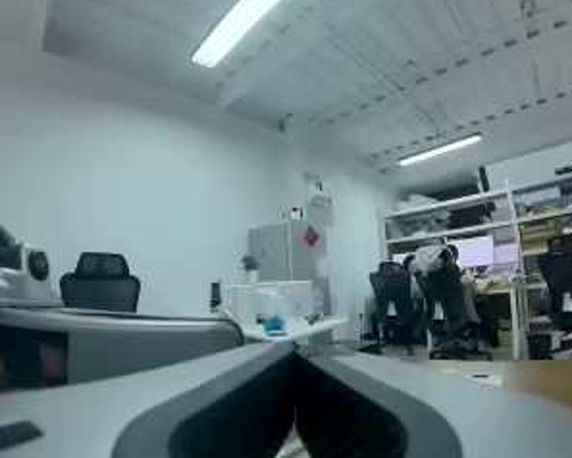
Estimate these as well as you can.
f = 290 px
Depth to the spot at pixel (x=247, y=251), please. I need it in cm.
Close to 274.8 cm.
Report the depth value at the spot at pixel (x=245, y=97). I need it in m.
Estimated at 2.895 m.
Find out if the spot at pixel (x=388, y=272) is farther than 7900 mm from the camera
Nope
